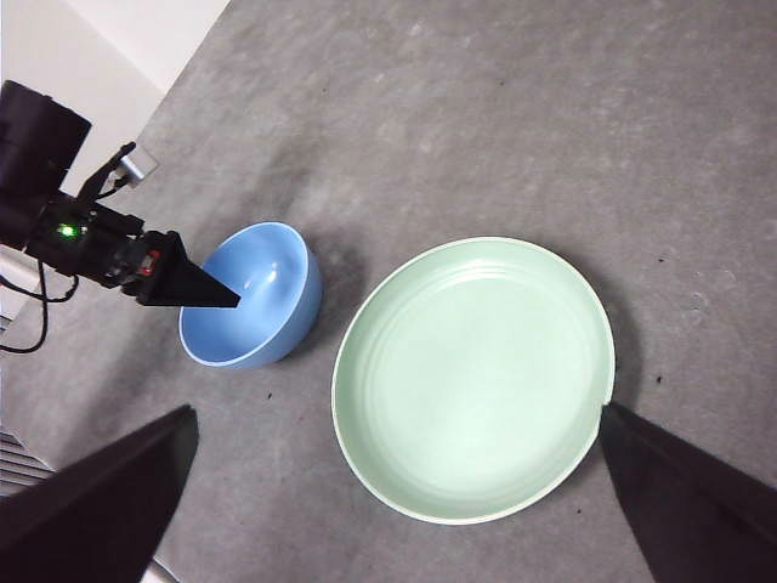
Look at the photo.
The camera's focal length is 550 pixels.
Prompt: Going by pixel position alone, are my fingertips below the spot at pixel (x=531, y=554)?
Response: no

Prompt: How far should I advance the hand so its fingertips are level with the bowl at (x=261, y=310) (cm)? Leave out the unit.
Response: 37

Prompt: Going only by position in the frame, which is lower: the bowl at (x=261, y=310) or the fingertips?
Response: the fingertips

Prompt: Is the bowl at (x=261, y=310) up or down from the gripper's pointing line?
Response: down

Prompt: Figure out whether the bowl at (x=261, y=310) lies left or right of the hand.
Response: left

